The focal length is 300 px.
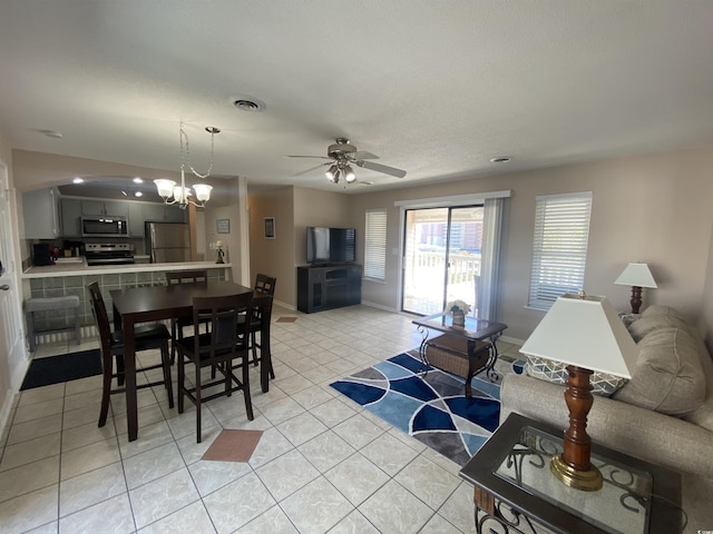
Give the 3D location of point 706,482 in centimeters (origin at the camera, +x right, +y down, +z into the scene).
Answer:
(139, 86, 117)

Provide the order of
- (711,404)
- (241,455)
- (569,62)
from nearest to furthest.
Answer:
(711,404) < (569,62) < (241,455)

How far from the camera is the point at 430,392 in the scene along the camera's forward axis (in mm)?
2854

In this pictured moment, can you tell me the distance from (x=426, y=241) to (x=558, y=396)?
408cm

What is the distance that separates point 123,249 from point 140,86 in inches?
247

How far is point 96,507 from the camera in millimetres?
1588

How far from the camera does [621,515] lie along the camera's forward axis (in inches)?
40.3

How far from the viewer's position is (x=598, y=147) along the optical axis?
2912 millimetres

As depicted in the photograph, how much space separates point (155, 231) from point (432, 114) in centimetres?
686

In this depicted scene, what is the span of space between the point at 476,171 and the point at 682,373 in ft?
10.9

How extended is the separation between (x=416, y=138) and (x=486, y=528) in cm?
283

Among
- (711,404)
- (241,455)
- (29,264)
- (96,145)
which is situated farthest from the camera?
(29,264)

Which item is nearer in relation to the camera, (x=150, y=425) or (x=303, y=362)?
(x=150, y=425)

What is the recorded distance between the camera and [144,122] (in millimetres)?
2424

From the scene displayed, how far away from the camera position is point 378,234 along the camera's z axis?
6.03m

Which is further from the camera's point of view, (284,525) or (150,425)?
(150,425)

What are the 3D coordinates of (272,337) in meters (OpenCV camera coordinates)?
(-1.22, 1.03, 4.29)

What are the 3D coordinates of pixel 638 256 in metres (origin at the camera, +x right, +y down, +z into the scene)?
(3.07, -0.12, 3.21)

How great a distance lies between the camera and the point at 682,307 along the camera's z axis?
299 centimetres

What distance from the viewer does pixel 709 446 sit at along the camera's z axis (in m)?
1.17

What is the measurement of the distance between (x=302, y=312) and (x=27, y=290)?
3.67m

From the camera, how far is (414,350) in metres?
3.87

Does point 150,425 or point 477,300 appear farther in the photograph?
point 477,300
